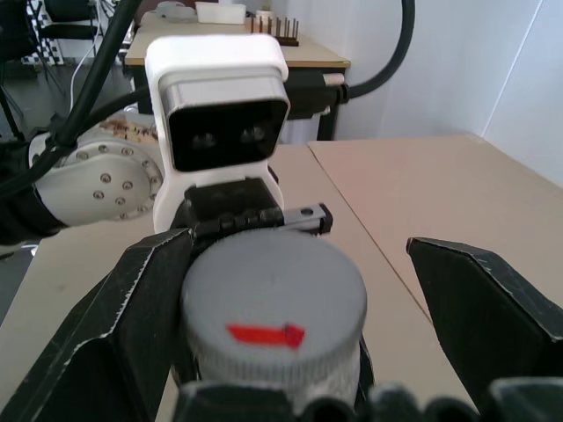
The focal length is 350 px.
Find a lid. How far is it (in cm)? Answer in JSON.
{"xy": [274, 308], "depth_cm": 8.4}
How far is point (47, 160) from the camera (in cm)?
15.1
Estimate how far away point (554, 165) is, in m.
0.628
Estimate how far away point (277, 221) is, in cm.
13.3
